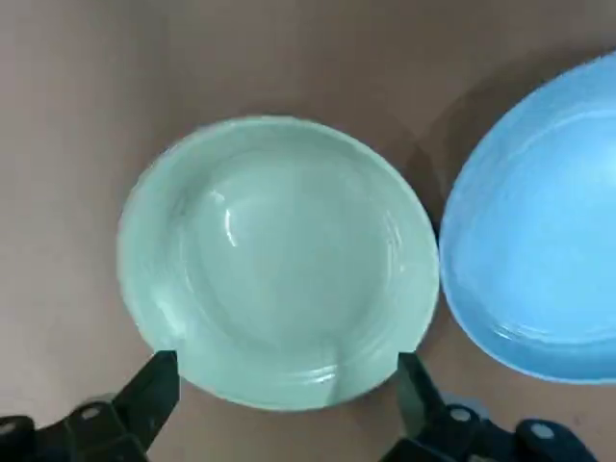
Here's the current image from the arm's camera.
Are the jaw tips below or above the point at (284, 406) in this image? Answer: above
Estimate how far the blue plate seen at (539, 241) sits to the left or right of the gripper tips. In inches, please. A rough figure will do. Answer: right: 6
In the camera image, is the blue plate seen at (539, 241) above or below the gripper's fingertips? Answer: above
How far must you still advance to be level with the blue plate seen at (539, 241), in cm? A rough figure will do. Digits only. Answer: 10
